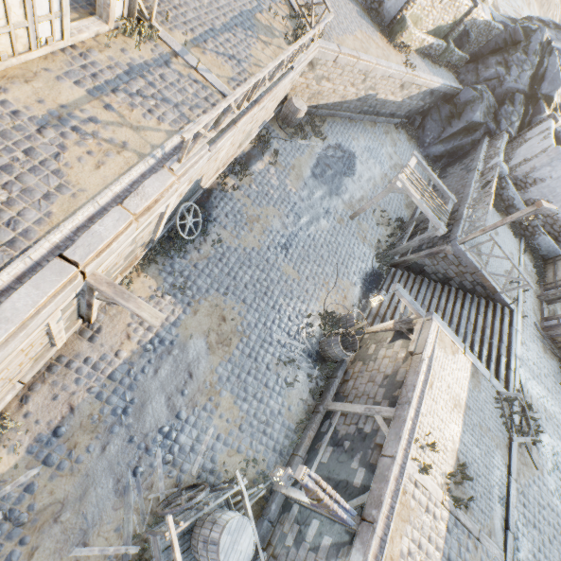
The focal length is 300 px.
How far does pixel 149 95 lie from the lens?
23.6 feet

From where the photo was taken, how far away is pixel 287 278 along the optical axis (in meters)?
11.7

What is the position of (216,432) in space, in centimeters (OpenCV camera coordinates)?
(-179, 423, 836)

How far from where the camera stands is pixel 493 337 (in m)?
12.4

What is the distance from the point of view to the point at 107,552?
6346 mm

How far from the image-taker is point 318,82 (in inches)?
583

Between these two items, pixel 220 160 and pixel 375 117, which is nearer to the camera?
pixel 220 160

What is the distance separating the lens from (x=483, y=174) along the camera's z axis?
17036mm

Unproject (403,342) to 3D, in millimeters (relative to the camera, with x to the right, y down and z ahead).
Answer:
(4147, 2113, 10341)

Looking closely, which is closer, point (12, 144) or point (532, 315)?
point (12, 144)

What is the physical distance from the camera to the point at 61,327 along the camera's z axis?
6.02 metres

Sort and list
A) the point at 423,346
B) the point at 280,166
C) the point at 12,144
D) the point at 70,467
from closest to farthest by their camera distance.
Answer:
the point at 12,144 < the point at 70,467 < the point at 423,346 < the point at 280,166

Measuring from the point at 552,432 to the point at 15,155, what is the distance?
17.6m

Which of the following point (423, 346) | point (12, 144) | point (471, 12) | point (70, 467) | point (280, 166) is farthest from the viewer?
point (471, 12)

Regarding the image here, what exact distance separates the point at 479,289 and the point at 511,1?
113m

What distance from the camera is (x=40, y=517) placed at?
6038 millimetres

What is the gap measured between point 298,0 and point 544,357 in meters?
18.5

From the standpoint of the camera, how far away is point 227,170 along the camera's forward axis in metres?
12.1

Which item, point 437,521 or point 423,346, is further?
point 423,346

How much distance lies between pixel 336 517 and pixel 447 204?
44.7 feet

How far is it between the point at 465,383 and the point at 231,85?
1164 centimetres

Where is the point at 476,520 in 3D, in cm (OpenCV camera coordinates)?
(497, 611, 782)

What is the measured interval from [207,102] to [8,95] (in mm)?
4280
